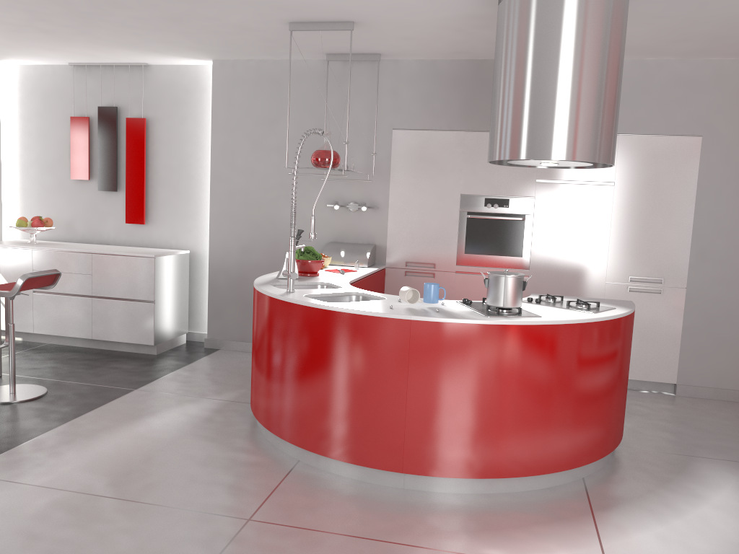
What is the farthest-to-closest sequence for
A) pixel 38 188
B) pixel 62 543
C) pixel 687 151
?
pixel 38 188
pixel 687 151
pixel 62 543

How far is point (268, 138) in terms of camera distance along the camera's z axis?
5.62 m

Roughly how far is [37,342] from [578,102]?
16.8ft

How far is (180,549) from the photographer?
2.55 meters

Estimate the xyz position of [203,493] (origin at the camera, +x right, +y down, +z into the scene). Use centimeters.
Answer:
(-78, 103, 303)

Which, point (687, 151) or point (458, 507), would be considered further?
point (687, 151)

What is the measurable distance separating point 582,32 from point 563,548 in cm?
231

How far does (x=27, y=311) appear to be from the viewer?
5779 millimetres

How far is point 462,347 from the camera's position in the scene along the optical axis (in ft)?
9.97

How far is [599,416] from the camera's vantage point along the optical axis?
11.1 ft

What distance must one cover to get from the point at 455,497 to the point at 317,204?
3.12m

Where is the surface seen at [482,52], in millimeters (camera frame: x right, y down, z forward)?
(871, -1733, 4934)

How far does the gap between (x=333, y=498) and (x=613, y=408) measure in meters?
1.61

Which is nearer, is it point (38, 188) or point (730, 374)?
point (730, 374)

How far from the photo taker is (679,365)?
16.7 feet

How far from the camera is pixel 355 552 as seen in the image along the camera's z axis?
8.47 ft

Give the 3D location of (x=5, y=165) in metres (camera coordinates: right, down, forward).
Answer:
(-3.68, -1.13, 6.46)

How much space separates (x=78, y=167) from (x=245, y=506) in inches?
178

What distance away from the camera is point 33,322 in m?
5.78

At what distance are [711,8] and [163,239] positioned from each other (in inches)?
190

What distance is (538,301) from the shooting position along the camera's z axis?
3.62 meters

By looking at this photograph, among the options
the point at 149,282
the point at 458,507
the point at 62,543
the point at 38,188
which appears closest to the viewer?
the point at 62,543

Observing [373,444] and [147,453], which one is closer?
[373,444]
